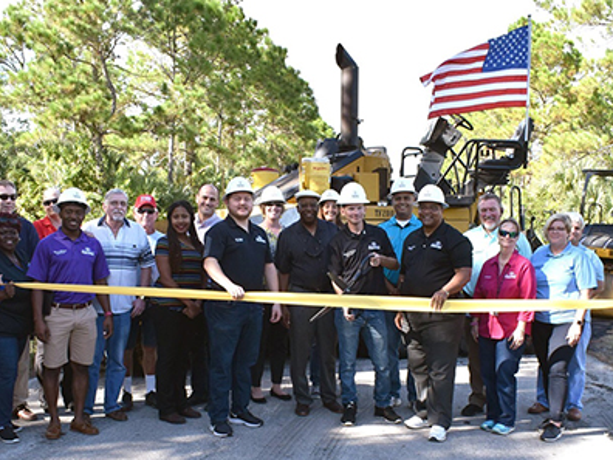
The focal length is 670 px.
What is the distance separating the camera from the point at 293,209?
8.45 meters

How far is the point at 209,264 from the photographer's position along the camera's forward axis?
5.21 m

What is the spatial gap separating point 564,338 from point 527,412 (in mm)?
1042

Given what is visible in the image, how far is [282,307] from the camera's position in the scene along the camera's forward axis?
609cm

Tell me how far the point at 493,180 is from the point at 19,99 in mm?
21234

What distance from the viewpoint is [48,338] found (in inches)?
203

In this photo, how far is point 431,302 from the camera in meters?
4.92

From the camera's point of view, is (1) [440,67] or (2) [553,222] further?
(1) [440,67]

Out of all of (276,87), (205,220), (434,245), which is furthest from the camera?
(276,87)

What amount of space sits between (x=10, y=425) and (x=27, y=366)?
0.64 m

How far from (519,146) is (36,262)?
6.31 metres

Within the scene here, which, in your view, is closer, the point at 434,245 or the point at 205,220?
the point at 434,245

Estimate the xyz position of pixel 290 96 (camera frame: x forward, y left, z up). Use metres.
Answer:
(34.97, 0.83, 6.95)

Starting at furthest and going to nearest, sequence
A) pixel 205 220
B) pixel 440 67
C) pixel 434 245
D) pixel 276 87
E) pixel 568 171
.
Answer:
1. pixel 276 87
2. pixel 568 171
3. pixel 440 67
4. pixel 205 220
5. pixel 434 245

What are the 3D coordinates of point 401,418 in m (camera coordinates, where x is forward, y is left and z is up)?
(5.64, -0.81, -1.61)

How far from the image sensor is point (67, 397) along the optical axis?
597cm

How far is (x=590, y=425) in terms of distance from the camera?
5403 millimetres

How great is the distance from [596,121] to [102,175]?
69.2 ft

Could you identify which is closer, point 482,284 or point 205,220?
point 482,284

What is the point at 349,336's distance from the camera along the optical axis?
5.60 m

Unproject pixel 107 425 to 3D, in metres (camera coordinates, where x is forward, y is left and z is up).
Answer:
(5.60, 1.62, -1.59)

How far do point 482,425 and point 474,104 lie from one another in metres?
6.01

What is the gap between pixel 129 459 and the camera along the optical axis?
4.80 m
